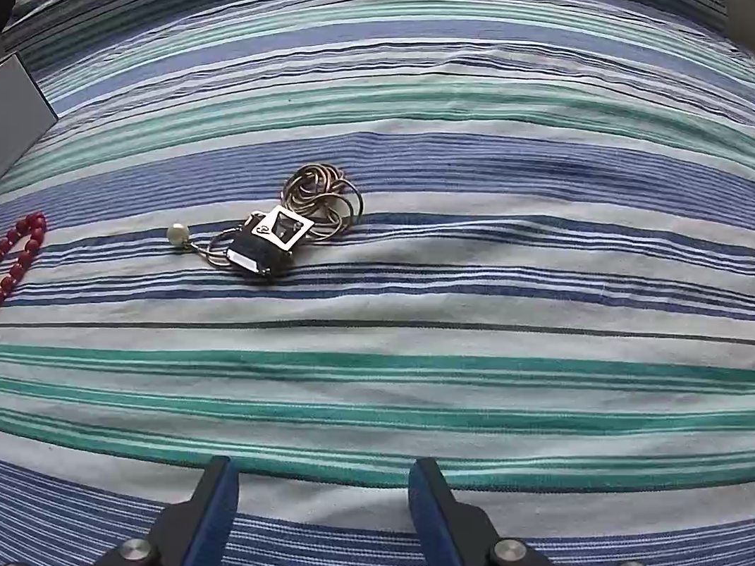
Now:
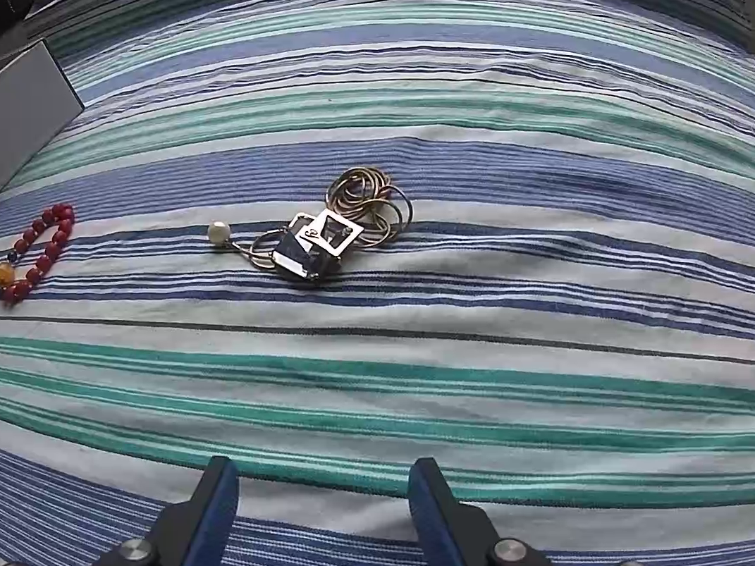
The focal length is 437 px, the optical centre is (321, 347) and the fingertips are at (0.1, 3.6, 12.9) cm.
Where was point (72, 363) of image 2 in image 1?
[42, 366]
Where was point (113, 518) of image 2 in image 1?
[79, 513]
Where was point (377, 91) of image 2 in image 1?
[337, 89]
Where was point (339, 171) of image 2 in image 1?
[294, 168]
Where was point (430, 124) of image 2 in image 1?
[387, 118]
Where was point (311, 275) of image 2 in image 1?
[263, 270]
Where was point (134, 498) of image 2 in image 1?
[98, 493]
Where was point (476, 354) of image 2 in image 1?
[425, 341]
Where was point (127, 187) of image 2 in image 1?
[95, 194]
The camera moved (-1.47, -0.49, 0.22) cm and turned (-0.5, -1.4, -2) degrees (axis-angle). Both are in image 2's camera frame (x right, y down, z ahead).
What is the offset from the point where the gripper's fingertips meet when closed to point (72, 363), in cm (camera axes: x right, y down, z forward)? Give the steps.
Match in image 1: (42, 366)
Lens distortion: too large to triangulate
Estimated depth ≈ 19.1 cm
Right of the camera ≈ -12.4 cm
Down from the camera ≈ 0.8 cm
Offset = (right, down, depth) - fingertips = (-12.4, 0.8, 19.1) - (0.1, 3.6, 12.9) = (-12.5, -2.8, 6.2) cm
Would the fingertips close on that exact spot? no
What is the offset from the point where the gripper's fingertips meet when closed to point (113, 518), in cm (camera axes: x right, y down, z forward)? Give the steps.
Match in image 1: (79, 513)
Lens distortion: too large to triangulate
Estimated depth ≈ 15.0 cm
Right of the camera ≈ -8.3 cm
Down from the camera ≈ 6.8 cm
Offset = (right, down, depth) - fingertips = (-8.3, 6.8, 15.0) - (0.1, 3.6, 12.9) = (-8.4, 3.2, 2.1) cm
Would the fingertips close on that exact spot? no
